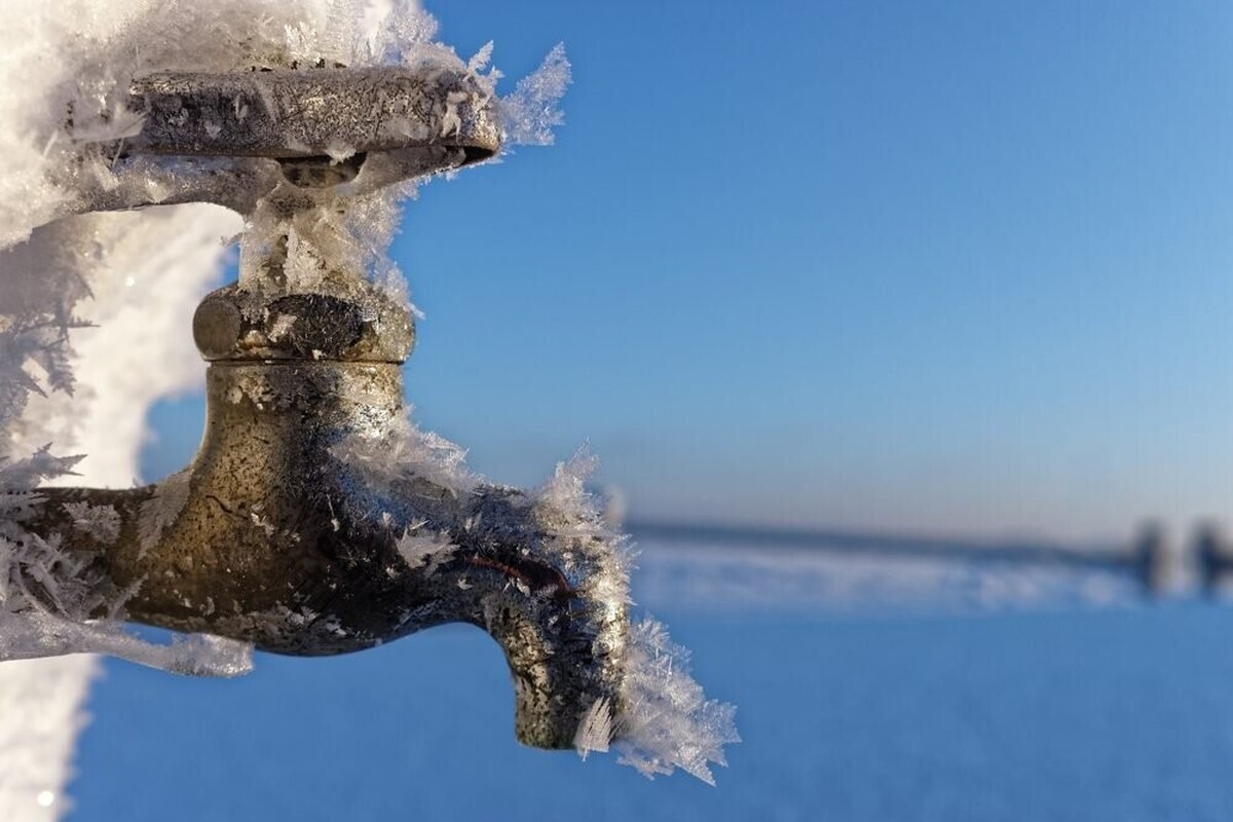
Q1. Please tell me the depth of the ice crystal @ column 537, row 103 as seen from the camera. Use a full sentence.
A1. Looking through the camera, the ice crystal @ column 537, row 103 is about 25.1cm away.

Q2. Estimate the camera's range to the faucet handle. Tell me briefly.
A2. The depth at the faucet handle is 24.2cm.

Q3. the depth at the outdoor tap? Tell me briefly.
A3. The outdoor tap lies at roughly 25.9cm from the camera.

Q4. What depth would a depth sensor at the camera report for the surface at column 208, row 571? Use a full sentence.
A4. In this image, the depth of the surface at column 208, row 571 is roughly 26.1cm.

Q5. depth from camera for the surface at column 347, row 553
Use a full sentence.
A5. The distance from the camera to the surface at column 347, row 553 is 25.7cm.

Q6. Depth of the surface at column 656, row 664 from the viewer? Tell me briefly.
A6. The depth of the surface at column 656, row 664 is 26.2cm.

